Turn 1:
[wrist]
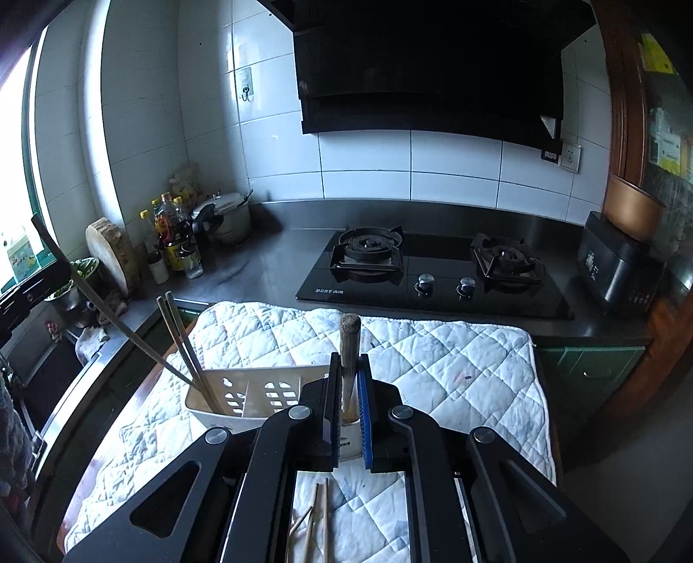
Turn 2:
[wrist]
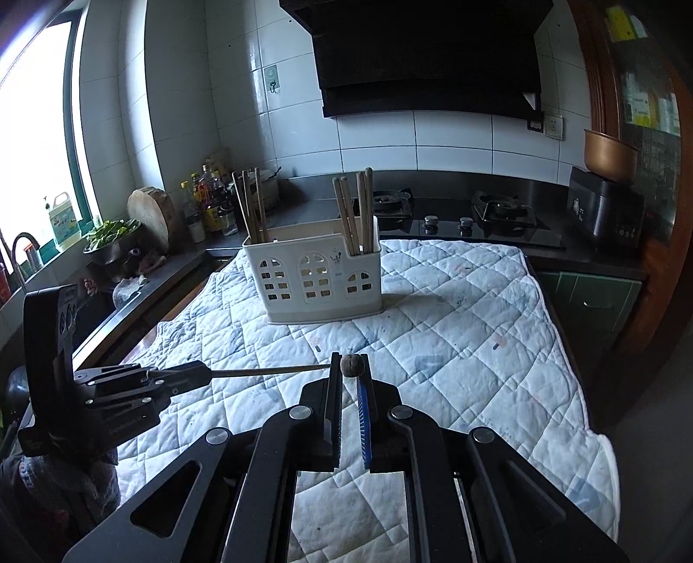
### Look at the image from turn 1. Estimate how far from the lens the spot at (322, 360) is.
The camera sees the spot at (322, 360) at a depth of 47.6 centimetres.

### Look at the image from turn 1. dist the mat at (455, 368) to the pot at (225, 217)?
In the real scene, the mat at (455, 368) and the pot at (225, 217) are separated by 89.8 centimetres, point to point.

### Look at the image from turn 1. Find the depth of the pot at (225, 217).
From the look of it, the pot at (225, 217) is 89.8 centimetres from the camera.

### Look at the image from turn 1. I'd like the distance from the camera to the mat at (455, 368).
From the look of it, the mat at (455, 368) is 42.9 centimetres from the camera.

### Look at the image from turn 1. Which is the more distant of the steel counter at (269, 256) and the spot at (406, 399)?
Between the spot at (406, 399) and the steel counter at (269, 256), the one that lies farther from the camera is the steel counter at (269, 256).

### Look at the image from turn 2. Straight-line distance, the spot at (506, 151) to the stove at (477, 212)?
Measured in 3D, the distance from the spot at (506, 151) to the stove at (477, 212) is 36.1 centimetres.

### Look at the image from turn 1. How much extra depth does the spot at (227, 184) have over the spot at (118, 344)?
Taking the spot at (118, 344) as the reference, the spot at (227, 184) is farther away by 48.5 centimetres.

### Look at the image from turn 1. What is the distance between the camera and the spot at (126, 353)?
The depth of the spot at (126, 353) is 56.2 centimetres.

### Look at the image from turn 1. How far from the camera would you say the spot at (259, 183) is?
From the look of it, the spot at (259, 183) is 101.5 centimetres from the camera.

